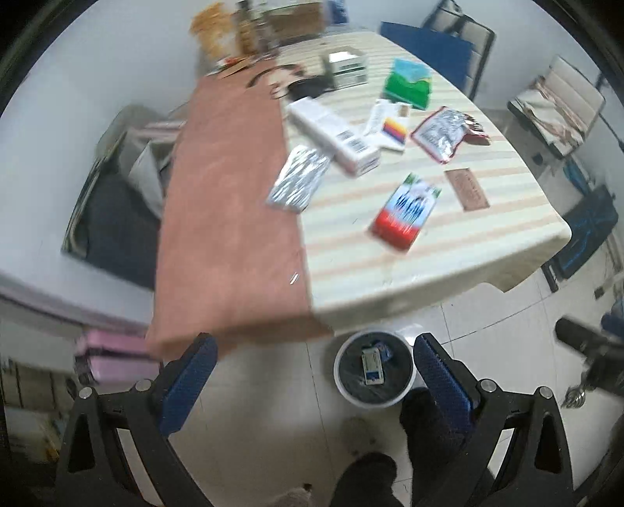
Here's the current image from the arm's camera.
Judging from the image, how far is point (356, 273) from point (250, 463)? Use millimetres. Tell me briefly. The distance from point (356, 273) to point (250, 463) is 1033 mm.
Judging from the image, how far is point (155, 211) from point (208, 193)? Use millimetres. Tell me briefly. The distance from point (155, 211) to point (208, 193) is 902 mm.
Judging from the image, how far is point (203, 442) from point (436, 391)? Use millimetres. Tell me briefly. The distance from point (203, 442) to point (436, 391) is 1201 mm.
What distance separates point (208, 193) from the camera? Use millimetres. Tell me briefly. From the lens, point (208, 193) is about 340 mm away.
